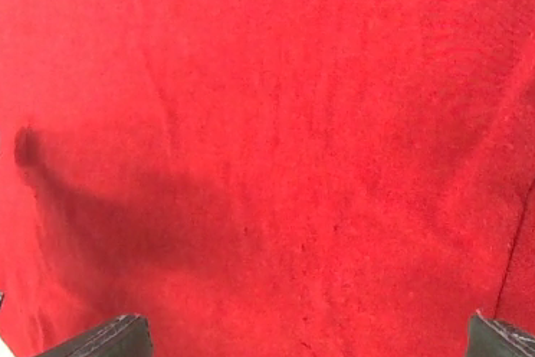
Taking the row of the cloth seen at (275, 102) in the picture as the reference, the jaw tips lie below it.
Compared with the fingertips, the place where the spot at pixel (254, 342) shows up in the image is lower.
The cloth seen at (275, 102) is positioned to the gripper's left.
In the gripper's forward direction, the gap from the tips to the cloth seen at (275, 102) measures 13.9 cm.
